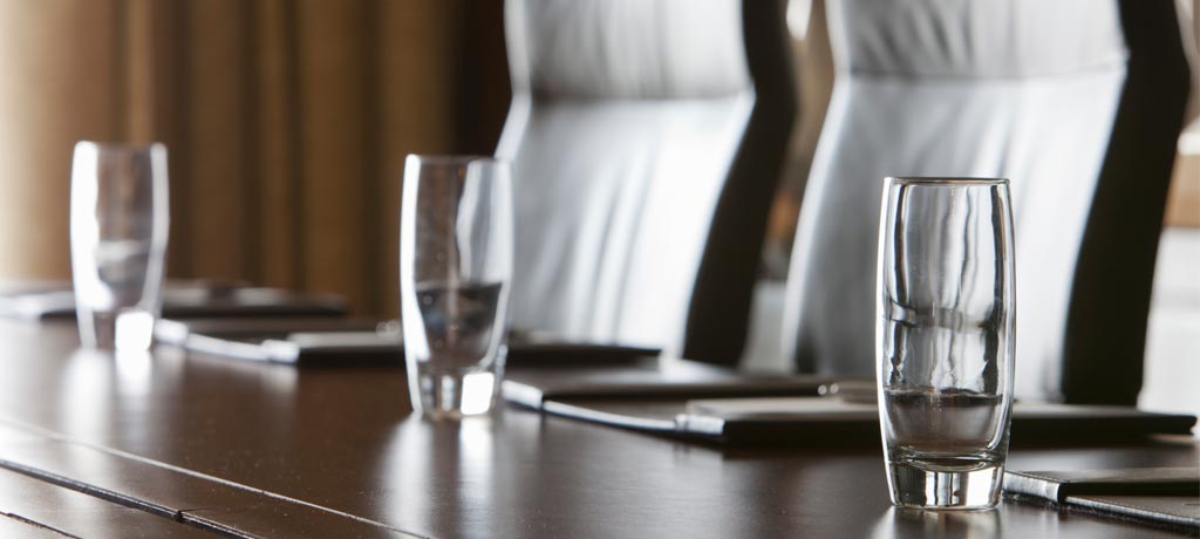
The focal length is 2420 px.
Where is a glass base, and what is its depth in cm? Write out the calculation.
Position in the image: (945, 485)
Edges: (888, 483), (1000, 486)
Size in the image = √((1000 - 888)² + (486 - 483)²) = 112 px
True size ≈ 5.1 cm
Distance from the camera = focal length · true size / size in the image = 2420 · 5.1 / 112 = 110.2 cm
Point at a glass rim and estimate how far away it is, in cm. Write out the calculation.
Position in the image: (946, 181)
Edges: (884, 181), (1007, 182)
Size in the image = √((1007 - 884)² + (182 - 181)²) = 123 px
True size ≈ 5.6 cm
Distance from the camera = focal length · true size / size in the image = 2420 · 5.6 / 123 = 110.2 cm
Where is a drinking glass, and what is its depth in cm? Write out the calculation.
Position in the image: (946, 339)
Edges: (943, 178), (946, 506)
Size in the image = √((946 - 943)² + (506 - 178)²) = 328 px
True size ≈ 15.0 cm
Distance from the camera = focal length · true size / size in the image = 2420 · 15.0 / 328 = 110.7 cm
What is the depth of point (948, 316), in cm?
110.7
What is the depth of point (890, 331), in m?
1.114
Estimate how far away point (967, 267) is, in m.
1.104
